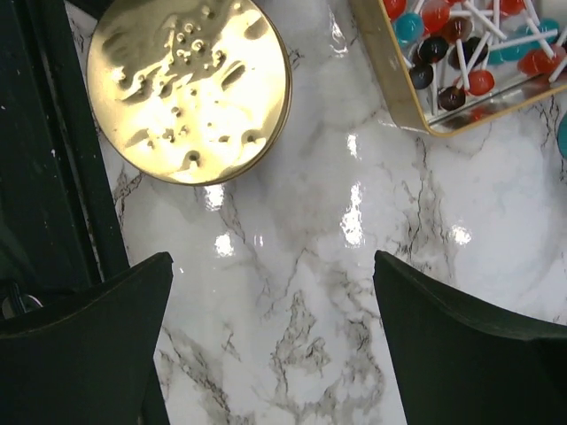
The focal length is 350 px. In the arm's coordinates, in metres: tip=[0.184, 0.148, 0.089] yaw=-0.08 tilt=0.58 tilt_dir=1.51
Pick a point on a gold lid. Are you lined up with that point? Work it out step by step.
Gold lid: at (190, 75)
Going straight down, the gripper lands at: (277, 209)
Gap right in the image ≈ -0.031 m
Gap up in the image ≈ 0.075 m
Image right, in the arm's axes = (cos(yaw), sin(yaw)) = (cos(-0.08), sin(-0.08)) = (0.997, -0.080)
Image up, in the arm's axes = (-sin(yaw), cos(yaw)) = (0.080, 0.997)
Move = gap right × image right + gap up × image up = -0.031 × (0.997, -0.080) + 0.075 × (0.080, 0.997) = (-0.025, 0.077) m
Target = tip + move = (0.184, 0.148) + (-0.025, 0.077) = (0.159, 0.225) m
Distance to move = √((-0.025)² + 0.077²) = 0.081 m
Lined up (within 0.02 m)? 0.081 ≥ 0.02, so no
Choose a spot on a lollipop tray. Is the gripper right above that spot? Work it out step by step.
Lollipop tray: at (455, 66)
Going straight down, the gripper lands at: (277, 209)
Gap right in the image ≈ 0.102 m
Gap up in the image ≈ 0.083 m
Image right, in the arm's axes = (cos(yaw), sin(yaw)) = (cos(-0.08), sin(-0.08)) = (0.997, -0.080)
Image up, in the arm's axes = (-sin(yaw), cos(yaw)) = (0.080, 0.997)
Move = gap right × image right + gap up × image up = 0.102 × (0.997, -0.080) + 0.083 × (0.080, 0.997) = (0.108, 0.075) m
Target = tip + move = (0.184, 0.148) + (0.108, 0.075) = (0.292, 0.223) m
Distance to move = √(0.108² + 0.075²) = 0.131 m
Lined up (within 0.02 m)? 0.131 ≥ 0.02, so no
